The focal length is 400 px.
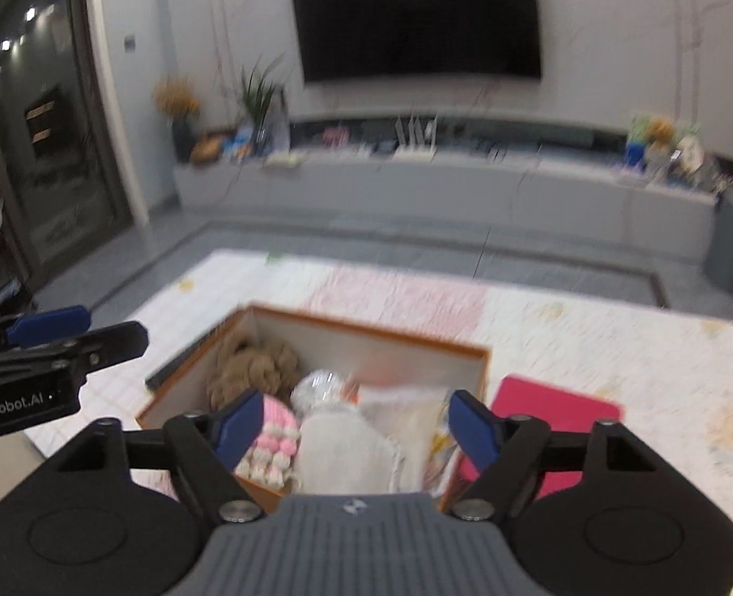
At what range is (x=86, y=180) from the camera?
206.6cm

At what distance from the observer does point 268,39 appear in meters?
1.860

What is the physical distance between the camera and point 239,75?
2058mm

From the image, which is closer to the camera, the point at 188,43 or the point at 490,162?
the point at 490,162

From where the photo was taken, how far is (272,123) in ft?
7.042

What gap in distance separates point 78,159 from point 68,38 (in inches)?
33.43

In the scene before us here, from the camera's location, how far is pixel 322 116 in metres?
2.049

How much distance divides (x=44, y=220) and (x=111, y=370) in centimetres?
212.1

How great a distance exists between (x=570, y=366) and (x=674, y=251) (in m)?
1.453

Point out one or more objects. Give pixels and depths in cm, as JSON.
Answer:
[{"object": "pink-and-white knitted hat", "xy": [272, 440], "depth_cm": 35.0}, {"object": "brown plush toy", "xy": [253, 366], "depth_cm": 41.6}, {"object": "white towel", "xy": [348, 447], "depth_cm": 32.7}, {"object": "orange-rimmed box", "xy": [370, 332], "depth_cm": 43.1}, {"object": "crinkled plastic bag", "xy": [323, 386], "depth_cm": 44.3}, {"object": "red lid", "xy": [556, 411], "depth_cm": 30.0}]

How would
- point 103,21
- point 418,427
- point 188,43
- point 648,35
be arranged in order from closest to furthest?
1. point 418,427
2. point 648,35
3. point 103,21
4. point 188,43

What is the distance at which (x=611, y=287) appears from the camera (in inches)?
50.88

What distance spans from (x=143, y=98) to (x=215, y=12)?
75.9 centimetres

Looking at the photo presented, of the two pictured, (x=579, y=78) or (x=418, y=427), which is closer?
(x=418, y=427)

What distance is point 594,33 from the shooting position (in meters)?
1.243

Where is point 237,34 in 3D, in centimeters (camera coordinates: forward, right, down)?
(189.6, -75.3, -156.2)

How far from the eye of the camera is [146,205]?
246.1 centimetres

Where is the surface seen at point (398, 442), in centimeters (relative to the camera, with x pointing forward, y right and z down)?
(35.0, 3.0, 13.2)
